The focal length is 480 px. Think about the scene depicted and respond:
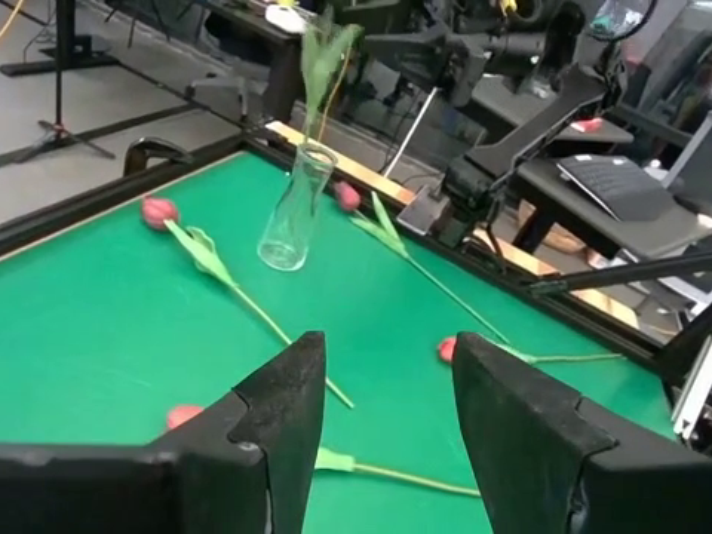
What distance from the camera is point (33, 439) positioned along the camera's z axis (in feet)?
1.042

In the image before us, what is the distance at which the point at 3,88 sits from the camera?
2.240 m

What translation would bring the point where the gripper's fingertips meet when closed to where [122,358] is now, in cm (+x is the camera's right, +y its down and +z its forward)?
(-20.2, 5.7, 28.4)

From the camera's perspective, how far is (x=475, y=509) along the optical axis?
0.411 m

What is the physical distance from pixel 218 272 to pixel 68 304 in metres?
0.144

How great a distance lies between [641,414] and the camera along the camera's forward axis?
619mm

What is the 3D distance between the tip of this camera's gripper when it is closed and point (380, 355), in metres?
0.417

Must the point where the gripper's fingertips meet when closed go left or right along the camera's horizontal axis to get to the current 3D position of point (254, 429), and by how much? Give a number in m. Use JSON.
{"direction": "left", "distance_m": 0.018}

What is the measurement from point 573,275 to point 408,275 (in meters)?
0.242

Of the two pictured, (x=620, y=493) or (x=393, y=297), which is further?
(x=393, y=297)

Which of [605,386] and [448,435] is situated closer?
[448,435]

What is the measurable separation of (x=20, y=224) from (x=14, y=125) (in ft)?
6.833

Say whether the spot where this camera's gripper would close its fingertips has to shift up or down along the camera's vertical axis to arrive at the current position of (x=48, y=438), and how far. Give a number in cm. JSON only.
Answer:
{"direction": "down", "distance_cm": 10.0}

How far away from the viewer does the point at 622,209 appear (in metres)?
1.032

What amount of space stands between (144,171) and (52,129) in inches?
76.24

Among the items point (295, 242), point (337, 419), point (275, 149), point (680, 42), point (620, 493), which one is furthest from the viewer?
point (680, 42)

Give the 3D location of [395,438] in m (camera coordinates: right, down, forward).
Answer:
(0.035, 0.157, 0.439)

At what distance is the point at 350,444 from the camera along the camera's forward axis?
1.360 ft

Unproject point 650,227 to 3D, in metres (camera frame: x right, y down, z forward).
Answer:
(0.637, -0.085, 1.066)

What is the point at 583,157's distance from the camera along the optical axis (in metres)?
1.128

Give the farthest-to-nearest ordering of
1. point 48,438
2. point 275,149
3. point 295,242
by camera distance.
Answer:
point 275,149 → point 295,242 → point 48,438

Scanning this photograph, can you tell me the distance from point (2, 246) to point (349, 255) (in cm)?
38.6

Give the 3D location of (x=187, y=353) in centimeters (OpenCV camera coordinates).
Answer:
(-15.2, 7.8, 42.4)

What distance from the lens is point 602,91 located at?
0.678 meters

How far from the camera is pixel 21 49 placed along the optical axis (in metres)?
2.586

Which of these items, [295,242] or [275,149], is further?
[275,149]

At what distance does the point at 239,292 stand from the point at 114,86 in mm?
2727
